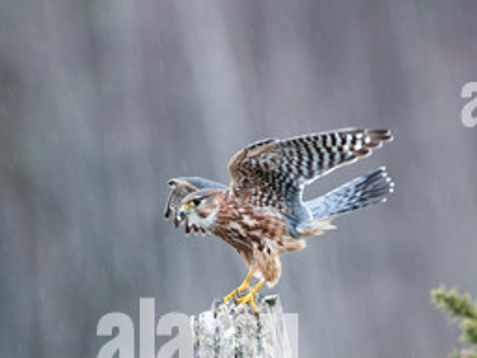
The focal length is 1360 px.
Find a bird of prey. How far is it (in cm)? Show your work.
Pixel: (278, 198)
Opposite edges: (187, 232), (392, 137)
Apparent span = √((392 − 187)² + (232 − 137)²) = 226 px
Physical span ≈ 28.5 cm
Depth = focal length × physical span / apparent span = 1360 × 28.5 / 226 = 171.5 cm
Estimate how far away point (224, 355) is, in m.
1.482
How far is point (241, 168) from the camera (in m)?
1.686
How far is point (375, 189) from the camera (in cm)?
172.7
